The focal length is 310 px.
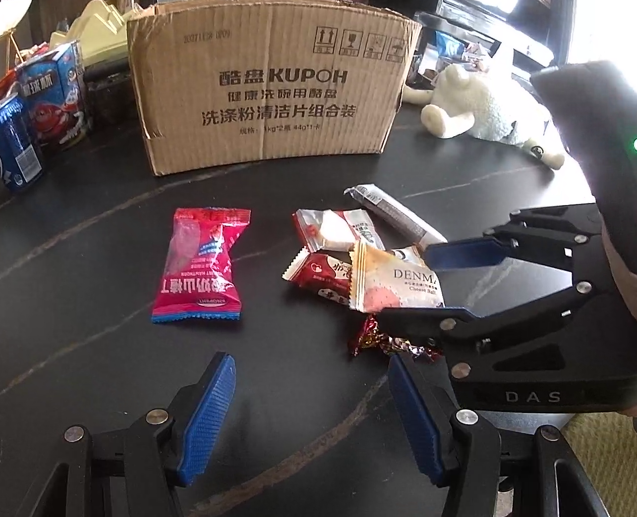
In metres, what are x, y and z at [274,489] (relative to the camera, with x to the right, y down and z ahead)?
(-0.021, 0.113, 0.117)

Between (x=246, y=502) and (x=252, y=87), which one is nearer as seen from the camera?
(x=246, y=502)

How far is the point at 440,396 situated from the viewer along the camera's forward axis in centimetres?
8.4

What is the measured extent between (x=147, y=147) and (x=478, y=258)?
0.262 meters

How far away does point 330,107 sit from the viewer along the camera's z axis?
0.807ft

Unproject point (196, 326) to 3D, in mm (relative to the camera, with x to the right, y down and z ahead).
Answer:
(-72, 39, 167)

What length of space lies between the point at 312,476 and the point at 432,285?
12.7 centimetres

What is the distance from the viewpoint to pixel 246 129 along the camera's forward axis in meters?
0.239

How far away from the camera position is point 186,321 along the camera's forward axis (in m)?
0.168

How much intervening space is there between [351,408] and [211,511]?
0.094 metres

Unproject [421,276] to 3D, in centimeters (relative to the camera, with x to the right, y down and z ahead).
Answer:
(6.3, 1.0, 17.7)

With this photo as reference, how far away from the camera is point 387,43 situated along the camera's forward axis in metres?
0.203

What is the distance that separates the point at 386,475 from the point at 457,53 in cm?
73.5

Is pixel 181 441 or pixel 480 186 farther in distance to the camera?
pixel 480 186

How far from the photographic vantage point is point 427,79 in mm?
529

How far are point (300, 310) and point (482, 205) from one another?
229 mm

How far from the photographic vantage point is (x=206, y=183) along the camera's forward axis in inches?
9.77

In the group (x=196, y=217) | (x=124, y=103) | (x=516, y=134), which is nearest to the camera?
(x=196, y=217)

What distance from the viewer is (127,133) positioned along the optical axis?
0.299 meters

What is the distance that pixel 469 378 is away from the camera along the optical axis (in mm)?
88

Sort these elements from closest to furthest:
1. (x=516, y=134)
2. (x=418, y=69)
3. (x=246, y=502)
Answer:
(x=246, y=502)
(x=516, y=134)
(x=418, y=69)

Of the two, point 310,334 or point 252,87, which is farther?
point 252,87

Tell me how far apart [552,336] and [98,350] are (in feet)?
0.745
